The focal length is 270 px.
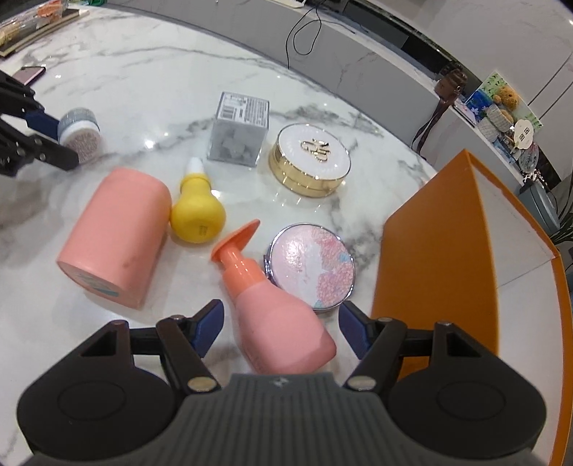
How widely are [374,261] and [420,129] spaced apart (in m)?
1.116

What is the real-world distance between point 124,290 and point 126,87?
0.863 ft

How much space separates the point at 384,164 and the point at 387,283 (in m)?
0.172

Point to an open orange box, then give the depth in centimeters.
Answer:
[468, 250], 13.2 centimeters

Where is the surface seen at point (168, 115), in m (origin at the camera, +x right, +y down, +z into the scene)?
(-0.120, -0.122, 0.245)

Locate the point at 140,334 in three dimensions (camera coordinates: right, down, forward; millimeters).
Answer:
(-51, 35, 81)

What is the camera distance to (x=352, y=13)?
1.067m

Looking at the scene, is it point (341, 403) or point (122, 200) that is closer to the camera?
point (341, 403)

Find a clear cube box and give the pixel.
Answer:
(240, 128)

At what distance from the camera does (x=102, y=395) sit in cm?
4.1

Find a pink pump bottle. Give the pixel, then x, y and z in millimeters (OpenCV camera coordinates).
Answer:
(276, 316), at (-5, 45, 144)

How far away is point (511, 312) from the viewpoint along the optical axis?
0.243 m

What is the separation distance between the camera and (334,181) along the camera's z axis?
0.234 m

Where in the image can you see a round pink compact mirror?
(310,267)

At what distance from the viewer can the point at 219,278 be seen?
0.184 meters

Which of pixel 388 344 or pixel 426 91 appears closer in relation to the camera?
pixel 388 344

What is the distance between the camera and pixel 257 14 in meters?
1.041

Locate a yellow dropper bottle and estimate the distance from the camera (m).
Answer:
(196,211), 0.165 m

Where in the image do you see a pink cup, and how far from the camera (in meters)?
[115, 234], 0.123 meters

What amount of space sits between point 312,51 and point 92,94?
114.7 centimetres

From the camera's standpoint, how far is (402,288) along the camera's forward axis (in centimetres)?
18.3

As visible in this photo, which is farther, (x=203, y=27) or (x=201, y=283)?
(x=203, y=27)

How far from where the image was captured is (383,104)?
109.5 cm
